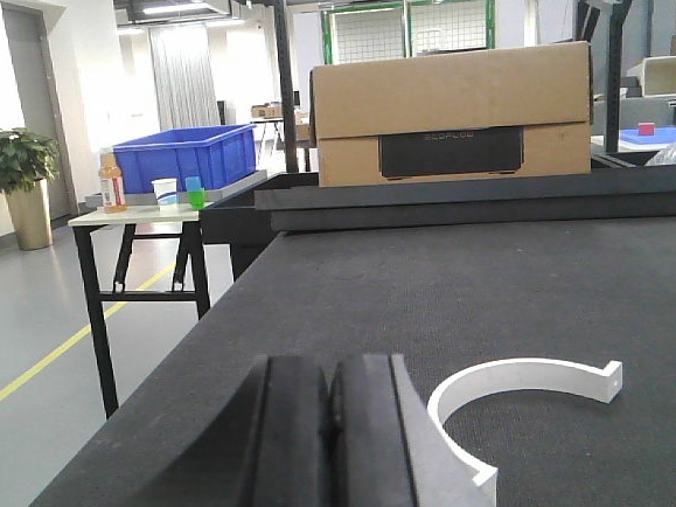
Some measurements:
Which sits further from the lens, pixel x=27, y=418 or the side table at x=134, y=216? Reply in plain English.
Pixel x=27, y=418, by depth.
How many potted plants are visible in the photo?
One potted plant
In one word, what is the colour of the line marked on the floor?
Yellow
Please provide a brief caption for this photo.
Robot gripper over a dark workshop table
